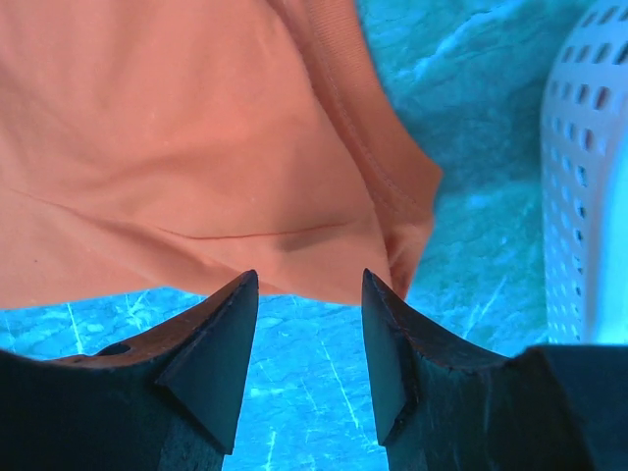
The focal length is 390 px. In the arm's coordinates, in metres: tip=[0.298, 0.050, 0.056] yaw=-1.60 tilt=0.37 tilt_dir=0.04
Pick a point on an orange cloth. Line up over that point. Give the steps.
Orange cloth: at (192, 142)
Going straight down, the gripper lands at: (313, 236)
Offset right in the image ≈ -0.053 m
Offset up in the image ≈ 0.041 m
Image right, in the arm's axes = (cos(yaw), sin(yaw)) = (cos(-1.60), sin(-1.60)) = (-0.029, -1.000)
Image up, in the arm's axes = (-sin(yaw), cos(yaw)) = (1.000, -0.029)
Move = offset right × image right + offset up × image up = -0.053 × (-0.029, -1.000) + 0.041 × (1.000, -0.029) = (0.043, 0.052) m
Target = tip + move = (0.298, 0.050) + (0.043, 0.052) = (0.341, 0.102) m
Distance to move = √(0.043² + 0.052²) = 0.067 m
Lined up already (within 0.02 m)? 0.067 ≥ 0.02, so no
